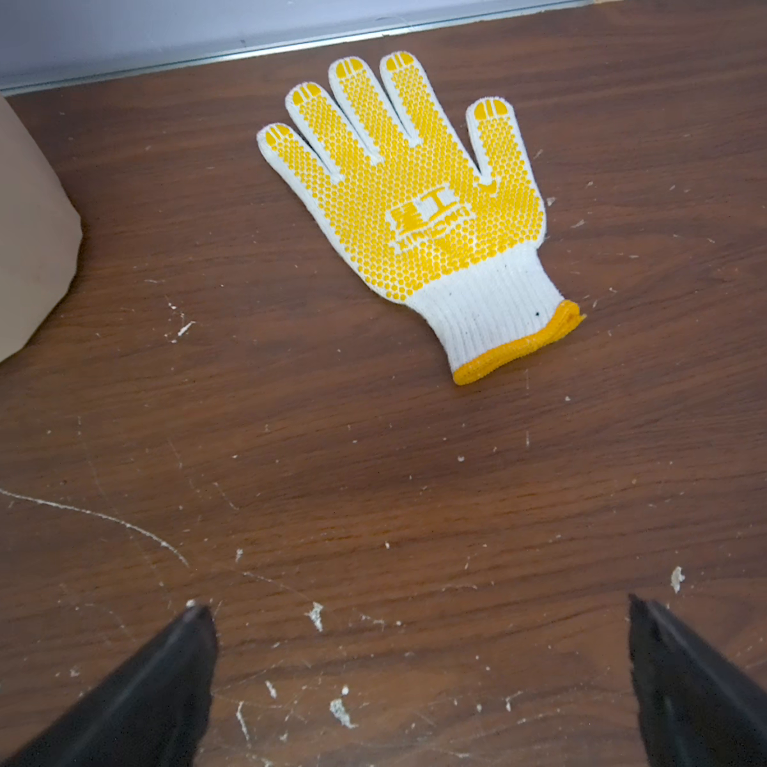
> How far from the tips of my gripper is the yellow-dotted glove? I need it in millimetres. A rough figure will do.
207
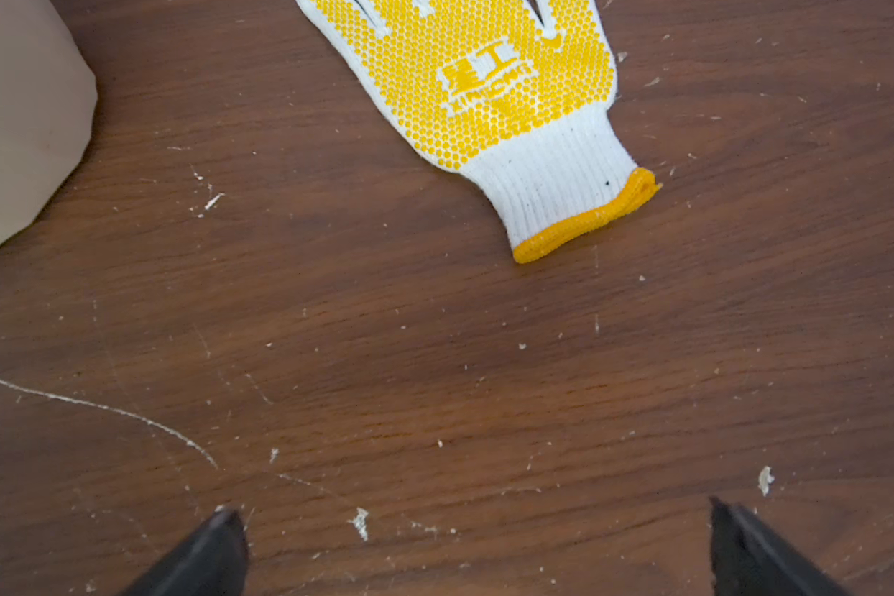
> How far from the tips of my gripper is the yellow-dotted glove? I need it in millimetres. A rough figure will do.
205
